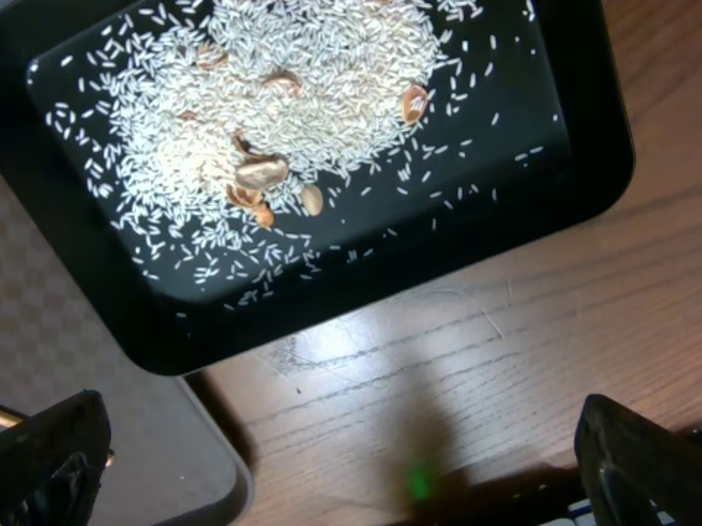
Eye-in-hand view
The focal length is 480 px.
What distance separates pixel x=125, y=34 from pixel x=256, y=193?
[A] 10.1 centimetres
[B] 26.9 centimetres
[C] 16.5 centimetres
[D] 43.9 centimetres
A
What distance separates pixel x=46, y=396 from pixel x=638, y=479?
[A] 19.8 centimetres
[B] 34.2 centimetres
B
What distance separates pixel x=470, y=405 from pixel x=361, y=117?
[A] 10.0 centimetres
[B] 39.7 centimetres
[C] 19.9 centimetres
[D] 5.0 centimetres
C
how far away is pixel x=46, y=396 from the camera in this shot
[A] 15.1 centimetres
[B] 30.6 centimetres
B
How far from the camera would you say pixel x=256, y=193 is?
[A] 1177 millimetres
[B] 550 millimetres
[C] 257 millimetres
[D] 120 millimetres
C
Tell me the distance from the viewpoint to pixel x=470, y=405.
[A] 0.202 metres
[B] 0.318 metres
B
